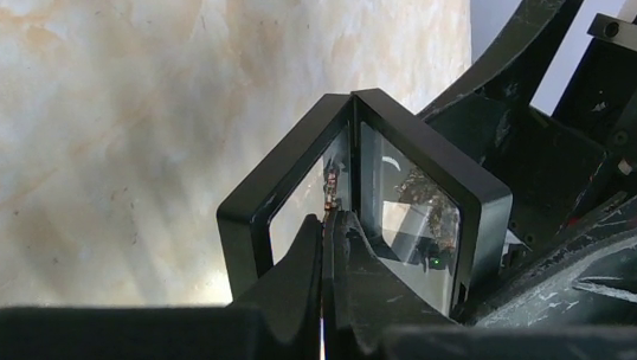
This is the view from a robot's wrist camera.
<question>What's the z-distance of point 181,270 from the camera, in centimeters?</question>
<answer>Close to 18.3 cm.</answer>
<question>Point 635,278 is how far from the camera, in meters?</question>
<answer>It's 0.147 m away.</answer>
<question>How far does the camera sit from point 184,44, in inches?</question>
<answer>It's about 6.6 in away.</answer>
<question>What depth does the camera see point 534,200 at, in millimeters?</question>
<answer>205 mm or so.</answer>
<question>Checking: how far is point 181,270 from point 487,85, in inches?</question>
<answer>It comes to 5.2 in.</answer>
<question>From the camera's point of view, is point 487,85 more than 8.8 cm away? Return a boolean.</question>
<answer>true</answer>
